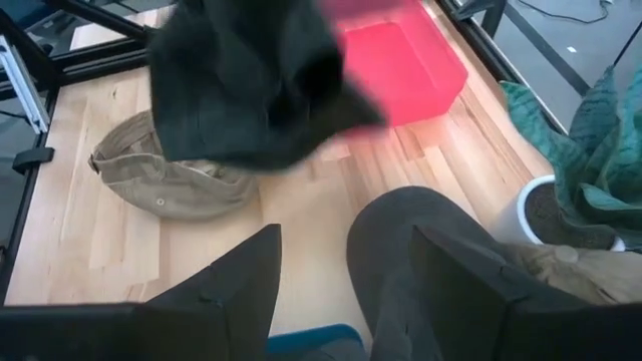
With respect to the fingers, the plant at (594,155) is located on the right.
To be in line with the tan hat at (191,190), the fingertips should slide seventeen centimetres to the left.
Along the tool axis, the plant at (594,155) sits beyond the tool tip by sixteen centimetres.
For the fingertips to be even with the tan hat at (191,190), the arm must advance twenty-nine centimetres.
